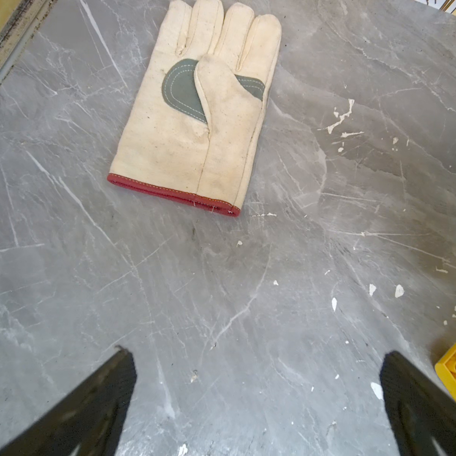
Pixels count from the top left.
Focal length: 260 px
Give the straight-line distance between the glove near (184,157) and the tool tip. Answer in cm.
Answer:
20.4 centimeters
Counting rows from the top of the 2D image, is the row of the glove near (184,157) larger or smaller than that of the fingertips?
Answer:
smaller
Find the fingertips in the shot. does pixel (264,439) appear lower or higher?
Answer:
lower
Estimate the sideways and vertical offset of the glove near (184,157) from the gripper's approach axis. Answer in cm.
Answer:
left by 6.9 centimeters, up by 2.6 centimeters
